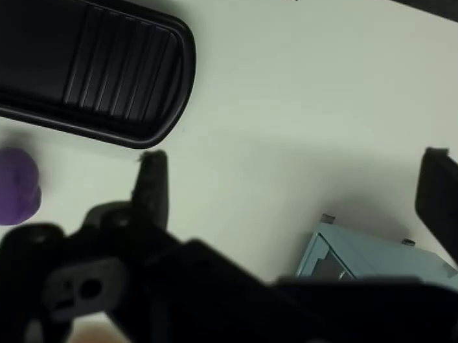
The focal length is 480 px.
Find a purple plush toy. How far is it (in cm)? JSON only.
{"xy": [6, 196], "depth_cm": 47.6}
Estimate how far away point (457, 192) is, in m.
0.136
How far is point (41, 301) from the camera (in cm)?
9.0
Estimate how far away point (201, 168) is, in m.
0.581
